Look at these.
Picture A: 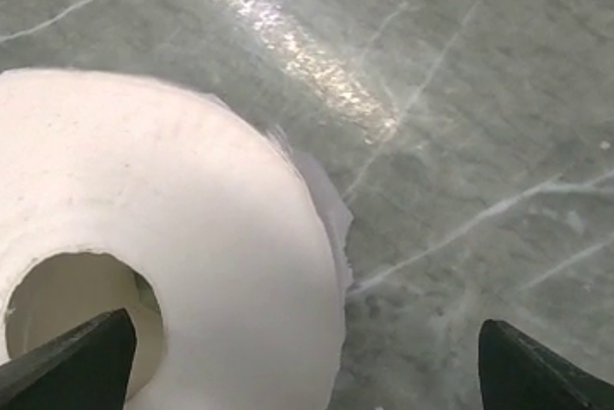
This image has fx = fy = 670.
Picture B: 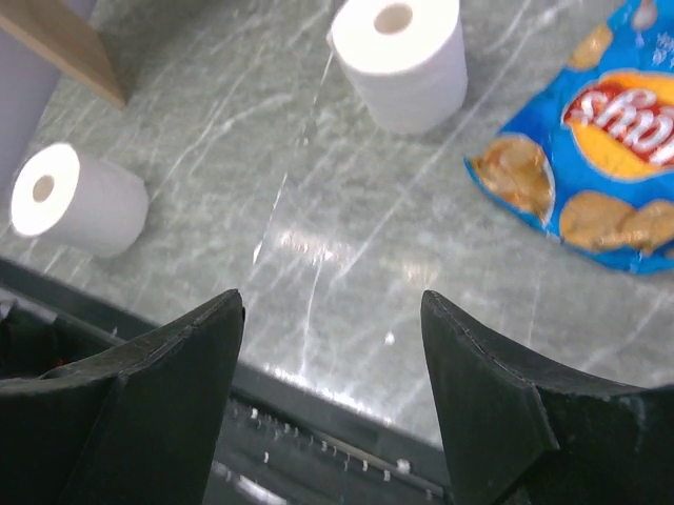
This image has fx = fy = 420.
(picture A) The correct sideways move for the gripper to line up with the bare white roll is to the left.
